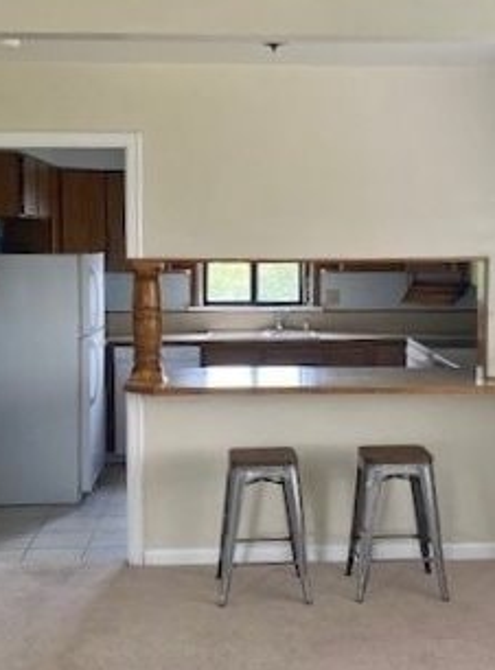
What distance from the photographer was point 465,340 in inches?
255

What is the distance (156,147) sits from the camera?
4.15 m

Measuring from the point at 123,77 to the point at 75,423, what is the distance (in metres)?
2.14

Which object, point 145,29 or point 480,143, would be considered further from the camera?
point 480,143

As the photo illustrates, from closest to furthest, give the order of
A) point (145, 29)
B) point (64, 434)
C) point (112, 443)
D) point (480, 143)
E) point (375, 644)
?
point (145, 29) → point (375, 644) → point (480, 143) → point (64, 434) → point (112, 443)

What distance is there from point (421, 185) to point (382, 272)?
8.11 ft

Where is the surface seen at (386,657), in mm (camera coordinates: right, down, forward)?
(504, 1163, 3274)

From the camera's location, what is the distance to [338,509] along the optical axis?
170 inches

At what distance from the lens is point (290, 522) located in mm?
3835

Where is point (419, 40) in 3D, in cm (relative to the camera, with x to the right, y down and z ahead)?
(44, -76, 229)

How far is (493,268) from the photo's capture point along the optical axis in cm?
421

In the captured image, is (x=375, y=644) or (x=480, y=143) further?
(x=480, y=143)

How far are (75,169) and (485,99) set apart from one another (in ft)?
8.91

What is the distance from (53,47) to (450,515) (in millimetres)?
2777

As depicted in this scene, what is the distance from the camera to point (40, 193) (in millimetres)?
5335

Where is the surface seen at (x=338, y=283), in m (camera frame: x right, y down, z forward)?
(0.68, -0.38, 6.67)

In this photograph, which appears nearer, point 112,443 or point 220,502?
point 220,502

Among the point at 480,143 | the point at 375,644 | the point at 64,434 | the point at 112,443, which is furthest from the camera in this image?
the point at 112,443

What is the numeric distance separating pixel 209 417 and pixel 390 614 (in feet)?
4.01

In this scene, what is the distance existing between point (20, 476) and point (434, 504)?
8.59 feet

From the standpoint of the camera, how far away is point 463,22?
2.23 metres

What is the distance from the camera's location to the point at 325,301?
6676 millimetres

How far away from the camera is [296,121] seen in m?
4.14
